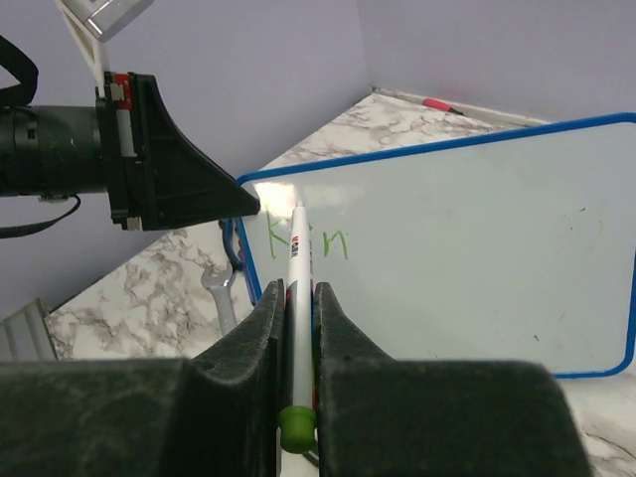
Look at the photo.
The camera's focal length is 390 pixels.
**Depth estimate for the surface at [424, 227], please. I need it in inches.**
11.6 inches

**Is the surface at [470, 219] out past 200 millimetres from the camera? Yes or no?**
yes

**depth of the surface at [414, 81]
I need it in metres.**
0.756 metres

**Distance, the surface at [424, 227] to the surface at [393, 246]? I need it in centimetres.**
2.9 centimetres

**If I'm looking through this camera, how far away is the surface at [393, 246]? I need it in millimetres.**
305 millimetres

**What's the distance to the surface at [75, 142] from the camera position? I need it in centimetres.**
22.8 centimetres

